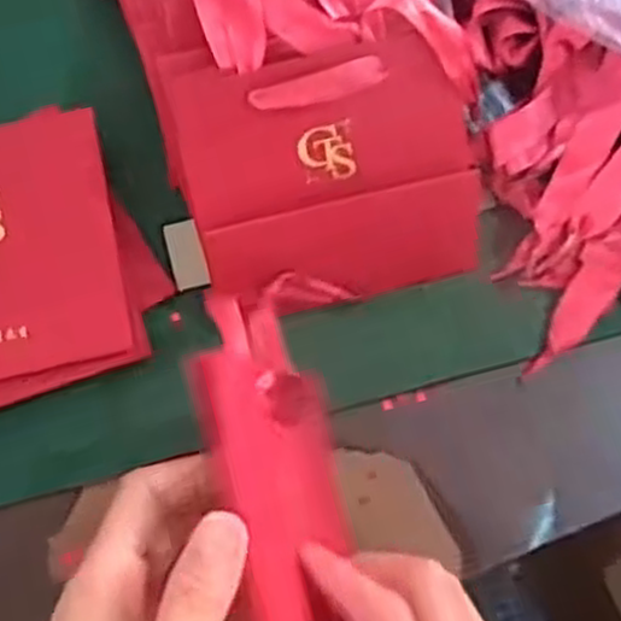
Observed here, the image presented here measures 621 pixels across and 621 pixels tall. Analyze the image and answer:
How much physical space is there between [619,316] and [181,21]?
0.895 ft

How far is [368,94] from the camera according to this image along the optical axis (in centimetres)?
41.1

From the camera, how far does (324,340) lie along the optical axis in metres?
0.506

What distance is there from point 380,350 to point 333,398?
3.8cm

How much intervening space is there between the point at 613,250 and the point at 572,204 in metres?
0.030

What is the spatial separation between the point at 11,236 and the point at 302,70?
180 millimetres

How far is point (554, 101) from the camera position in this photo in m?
0.469

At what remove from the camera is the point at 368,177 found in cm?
43.4

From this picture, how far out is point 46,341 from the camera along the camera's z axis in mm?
443

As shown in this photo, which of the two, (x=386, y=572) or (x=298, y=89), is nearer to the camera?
(x=386, y=572)

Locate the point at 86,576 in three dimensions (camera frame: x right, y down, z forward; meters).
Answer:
(-0.076, 0.088, 0.304)

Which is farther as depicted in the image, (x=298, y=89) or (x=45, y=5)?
(x=45, y=5)

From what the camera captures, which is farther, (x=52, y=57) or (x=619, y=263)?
(x=52, y=57)

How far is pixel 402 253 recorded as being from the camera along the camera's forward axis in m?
0.457

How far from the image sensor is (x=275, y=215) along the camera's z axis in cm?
43.2

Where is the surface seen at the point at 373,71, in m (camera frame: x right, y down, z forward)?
(0.030, -0.114, 0.405)

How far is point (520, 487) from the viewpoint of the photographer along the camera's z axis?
1.649 feet

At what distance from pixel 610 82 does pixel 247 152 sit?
0.653 ft

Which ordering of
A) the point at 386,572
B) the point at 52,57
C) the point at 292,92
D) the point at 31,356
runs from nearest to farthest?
the point at 386,572 → the point at 292,92 → the point at 31,356 → the point at 52,57

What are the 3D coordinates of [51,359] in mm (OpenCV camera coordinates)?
(-133, 24, 444)

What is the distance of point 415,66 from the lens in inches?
15.95

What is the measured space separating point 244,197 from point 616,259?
0.193 m

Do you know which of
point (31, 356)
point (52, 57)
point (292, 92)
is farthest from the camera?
point (52, 57)
